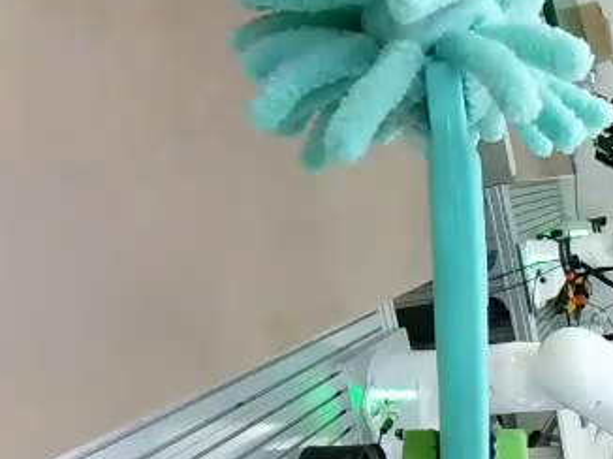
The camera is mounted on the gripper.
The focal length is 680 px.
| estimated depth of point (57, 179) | 0.477 metres |
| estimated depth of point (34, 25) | 0.477 metres |
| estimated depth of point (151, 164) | 0.563 metres |
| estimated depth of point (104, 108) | 0.528 metres |
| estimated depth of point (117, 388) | 0.486 metres |
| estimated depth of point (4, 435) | 0.397 metres |
